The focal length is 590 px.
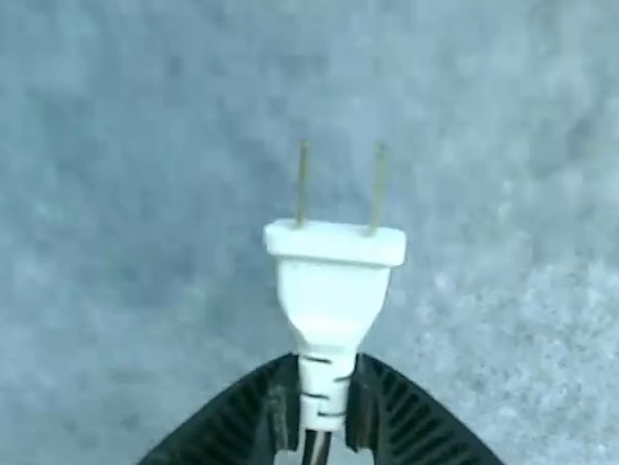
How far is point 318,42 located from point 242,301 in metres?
0.059

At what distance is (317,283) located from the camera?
4.18 inches

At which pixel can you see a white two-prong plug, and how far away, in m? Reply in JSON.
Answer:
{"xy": [331, 280], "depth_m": 0.105}

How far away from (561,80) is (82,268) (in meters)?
0.115

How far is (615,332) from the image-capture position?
5.80 inches

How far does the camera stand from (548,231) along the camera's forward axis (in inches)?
5.55

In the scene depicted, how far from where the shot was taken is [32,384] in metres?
0.137

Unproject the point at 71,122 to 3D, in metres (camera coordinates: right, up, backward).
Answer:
(-0.048, 0.022, -0.128)

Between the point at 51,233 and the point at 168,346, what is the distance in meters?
0.034

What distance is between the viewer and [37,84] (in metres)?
0.126

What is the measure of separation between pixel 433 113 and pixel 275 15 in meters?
0.040

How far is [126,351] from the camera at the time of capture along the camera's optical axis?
137 mm

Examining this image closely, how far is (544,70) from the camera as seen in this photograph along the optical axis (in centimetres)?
13.4

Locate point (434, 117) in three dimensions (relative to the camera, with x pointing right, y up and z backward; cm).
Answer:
(2.8, 2.6, -13.4)

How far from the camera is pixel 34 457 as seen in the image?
0.457 feet

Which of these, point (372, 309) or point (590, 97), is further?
point (590, 97)

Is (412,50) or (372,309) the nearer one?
(372,309)
